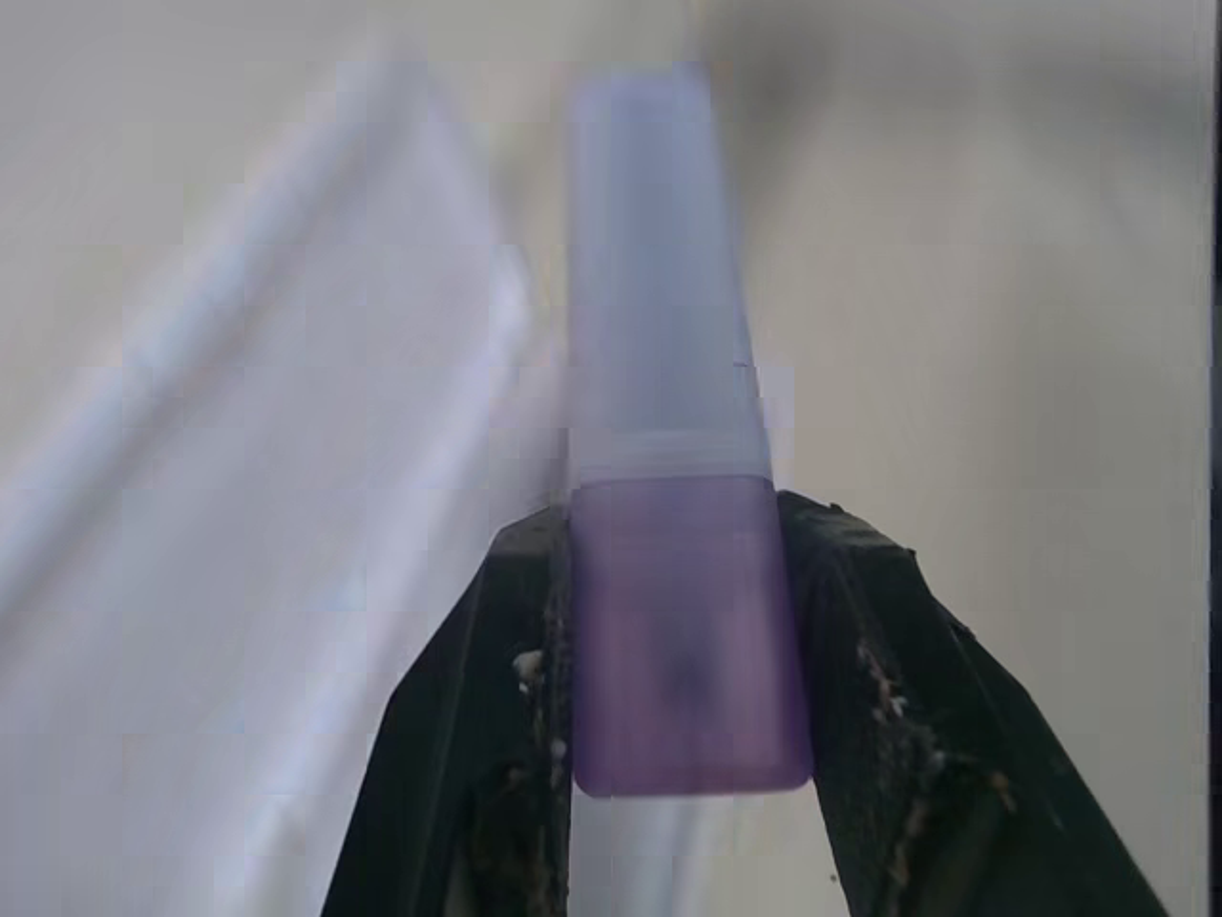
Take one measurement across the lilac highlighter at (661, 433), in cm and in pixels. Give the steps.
Physical span ≈ 2.5 cm
Endpoints: (570, 441), (763, 425)
Span in the image = √((763 − 570)² + (441 − 425)²) = 194 px
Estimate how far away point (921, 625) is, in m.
0.067
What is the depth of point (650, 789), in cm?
7.9
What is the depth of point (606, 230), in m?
0.117
